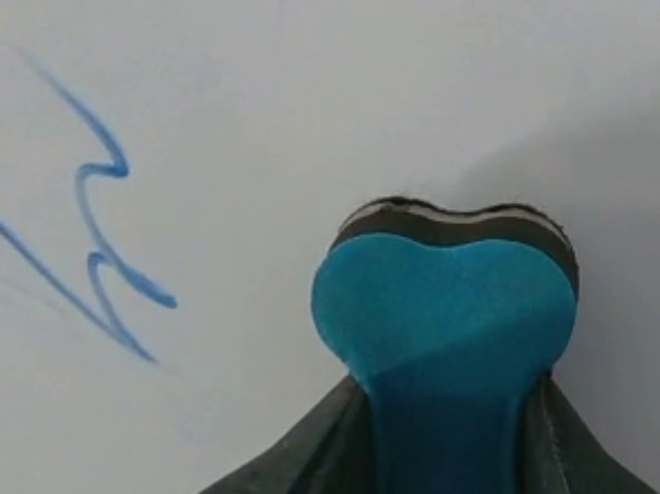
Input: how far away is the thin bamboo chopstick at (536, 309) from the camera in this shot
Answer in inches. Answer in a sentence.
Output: I can't find the thin bamboo chopstick in this picture.
Input: I'd like the distance from the camera to pixel (343, 267). Answer in inches. Answer in a sentence.
Output: The distance between the camera and pixel (343, 267) comes out to 4.9 in.
Input: Pixel (372, 428) closer than 2 in to the lens? Reply YES or NO.
Output: NO
